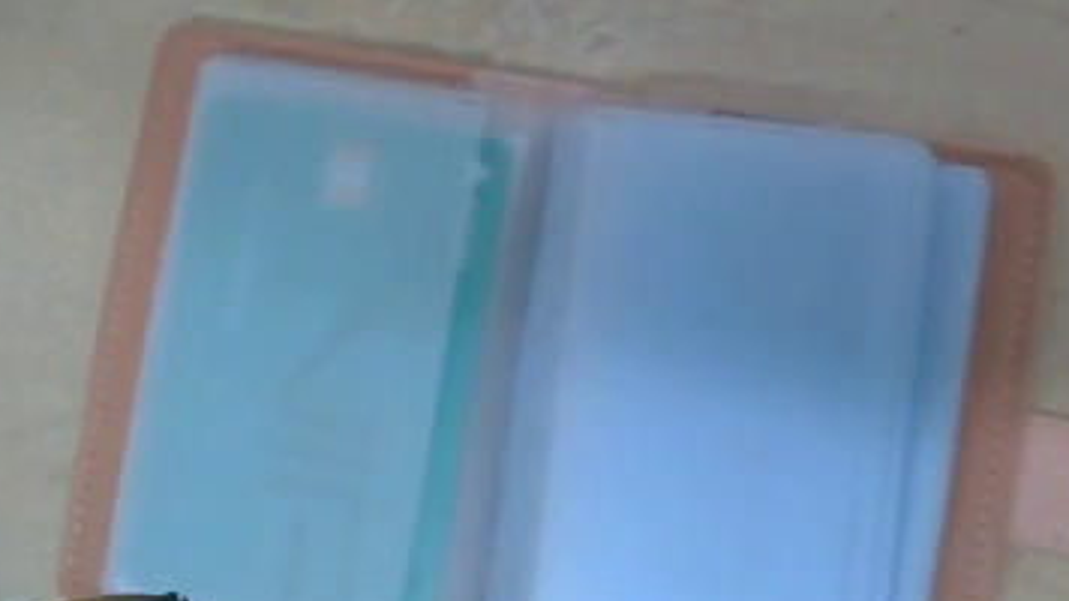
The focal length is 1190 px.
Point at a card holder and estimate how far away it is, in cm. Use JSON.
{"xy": [584, 398], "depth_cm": 19.2}
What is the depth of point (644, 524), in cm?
19.0
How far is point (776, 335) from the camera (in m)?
0.188
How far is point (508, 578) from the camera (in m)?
0.193
